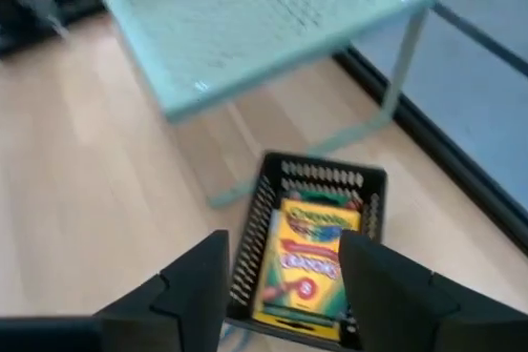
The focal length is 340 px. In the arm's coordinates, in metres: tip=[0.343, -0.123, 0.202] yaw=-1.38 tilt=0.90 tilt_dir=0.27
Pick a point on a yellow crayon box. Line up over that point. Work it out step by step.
Yellow crayon box: at (301, 299)
Going straight down, the gripper lands at: (295, 329)
Error right in the picture: about 0.007 m
Error up in the picture: about 0.024 m
Picture right, in the arm's axes = (cos(yaw), sin(yaw)) = (cos(-1.38), sin(-1.38)) = (0.190, -0.982)
Picture up, in the arm's axes = (-sin(yaw), cos(yaw)) = (0.982, 0.190)
Move = error right * picture right + error up * picture up = 0.007 * (0.190, -0.982) + 0.024 * (0.982, 0.190) = (0.025, -0.002) m
Goal = tip + move = (0.343, -0.123) + (0.025, -0.002) = (0.368, -0.125) m
Length of the move = sqrt(0.025^2 + (-0.002)^2) = 0.025 m
Lined up to begin with (within 0.02 m)? 0.025 >= 0.02, so no
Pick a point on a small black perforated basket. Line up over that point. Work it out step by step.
Small black perforated basket: at (290, 172)
Going straight down, the gripper lands at: (295, 329)
Error right in the picture: about 0.002 m
Error up in the picture: about 0.139 m
Picture right, in the arm's axes = (cos(yaw), sin(yaw)) = (cos(-1.38), sin(-1.38)) = (0.190, -0.982)
Picture up, in the arm's axes = (-sin(yaw), cos(yaw)) = (0.982, 0.190)
Move = error right * picture right + error up * picture up = 0.002 * (0.190, -0.982) + 0.139 * (0.982, 0.190) = (0.137, 0.024) m
Goal = tip + move = (0.343, -0.123) + (0.137, 0.024) = (0.480, -0.099) m
Length of the move = sqrt(0.137^2 + 0.024^2) = 0.139 m
Lined up to begin with (within 0.02 m)? 0.139 >= 0.02, so no
